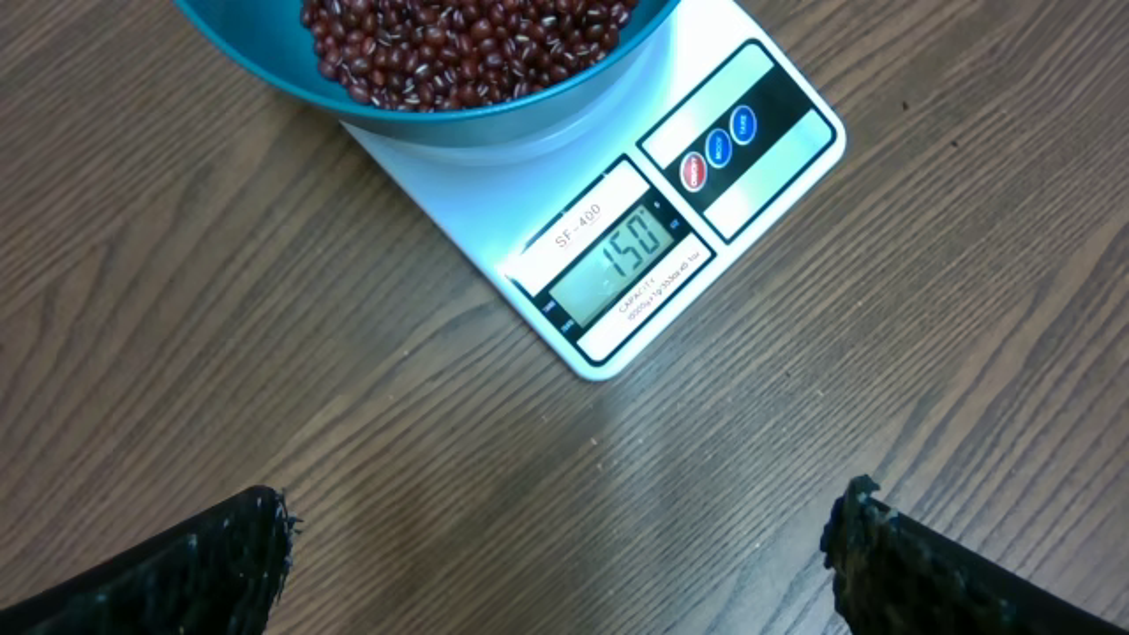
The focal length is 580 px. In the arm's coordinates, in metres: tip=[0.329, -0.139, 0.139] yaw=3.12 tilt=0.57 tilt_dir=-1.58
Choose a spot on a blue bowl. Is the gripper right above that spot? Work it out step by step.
Blue bowl: at (253, 27)
Spot straight below the gripper: (566, 439)
Offset right in the image ≈ -0.101 m
Offset up in the image ≈ 0.134 m
Image right, in the arm's axes = (cos(yaw), sin(yaw)) = (cos(3.12), sin(3.12)) = (-1.000, 0.022)
Image up, in the arm's axes = (-sin(yaw), cos(yaw)) = (-0.022, -1.000)
Move = offset right × image right + offset up × image up = -0.101 × (-1.000, 0.022) + 0.134 × (-0.022, -1.000) = (0.098, -0.136) m
Target = tip + move = (0.329, -0.139) + (0.098, -0.136) = (0.427, -0.275) m
Length of the move = √(0.098² + (-0.136)²) = 0.168 m
Lined up (within 0.02 m)? 0.168 ≥ 0.02, so no
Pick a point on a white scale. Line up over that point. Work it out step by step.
White scale: at (602, 214)
Spot straight below the gripper: (566, 439)
Offset right in the image ≈ 0.013 m
Offset up in the image ≈ 0.089 m
Image right, in the arm's axes = (cos(yaw), sin(yaw)) = (cos(3.12), sin(3.12)) = (-1.000, 0.022)
Image up, in the arm's axes = (-sin(yaw), cos(yaw)) = (-0.022, -1.000)
Move = offset right × image right + offset up × image up = 0.013 × (-1.000, 0.022) + 0.089 × (-0.022, -1.000) = (-0.015, -0.089) m
Target = tip + move = (0.329, -0.139) + (-0.015, -0.089) = (0.314, -0.228) m
Length of the move = √((-0.015)² + (-0.089)²) = 0.090 m
Lined up before the move (within 0.02 m)? 0.090 ≥ 0.02, so no
